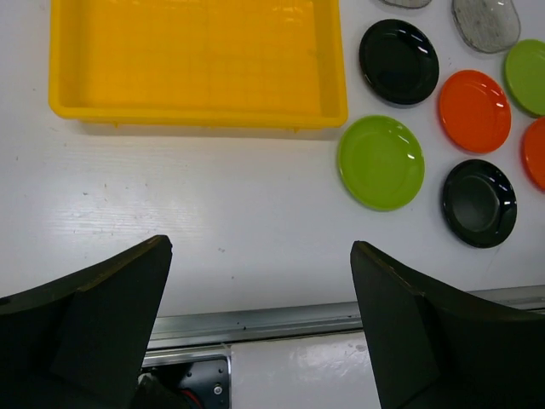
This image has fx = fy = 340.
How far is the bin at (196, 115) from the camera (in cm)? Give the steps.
Physical size ≈ 37.2 cm
Edge pixels: (48, 65), (343, 65)
Size in pixels = 343 − 48 = 295 px
Distance = focal length × physical size / size in pixels = 340 × 37.2 / 295 = 42.9 cm
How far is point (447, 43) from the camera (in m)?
0.600
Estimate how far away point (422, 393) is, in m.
0.080
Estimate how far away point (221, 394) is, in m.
0.431
